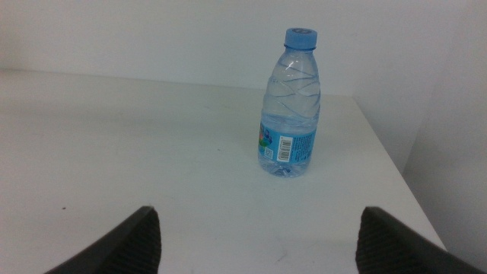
Question: On the screen, to get to the blue cap at column 301, row 36, which vertical direction does the bottle need to take?
[1] up
[2] down
Answer: 1

Question: Can you confirm whether the bottle is wider than 30 millimeters?
[1] No
[2] Yes
Answer: 2

